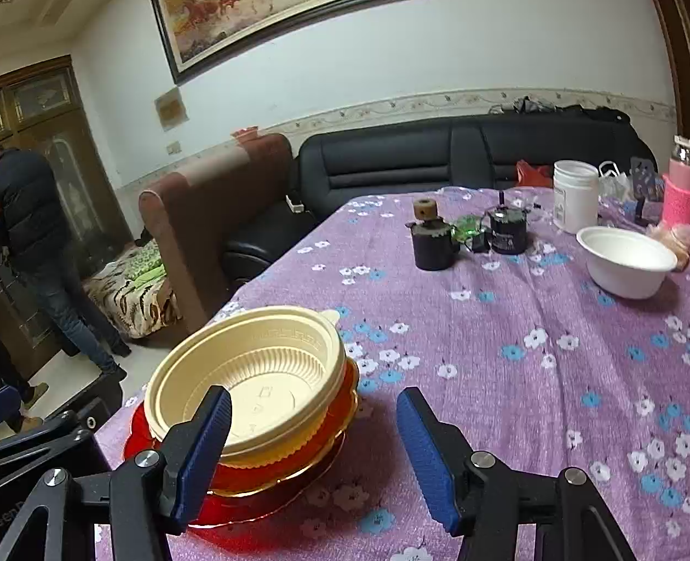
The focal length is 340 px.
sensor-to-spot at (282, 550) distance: 17.4 cm
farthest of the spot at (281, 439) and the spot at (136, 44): the spot at (136, 44)
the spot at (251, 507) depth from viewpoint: 16.8 cm
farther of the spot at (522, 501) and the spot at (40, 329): the spot at (40, 329)
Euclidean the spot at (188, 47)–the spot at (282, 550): 262.5 cm
